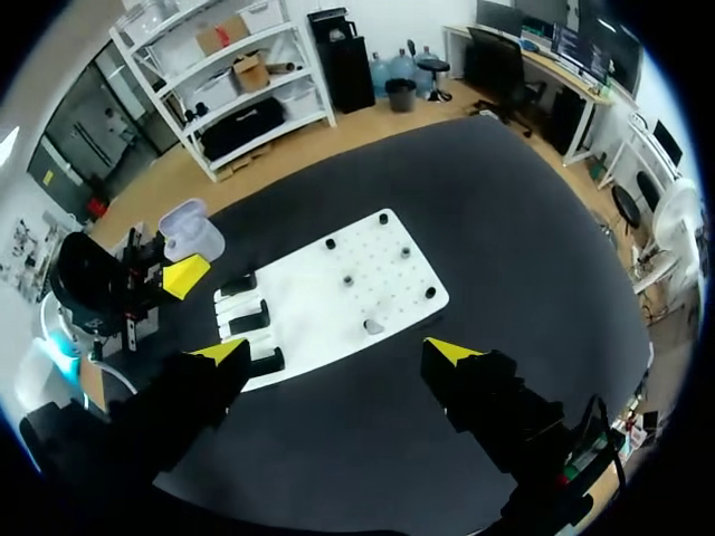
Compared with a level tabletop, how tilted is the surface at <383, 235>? About 0°
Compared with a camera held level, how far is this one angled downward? About 63°
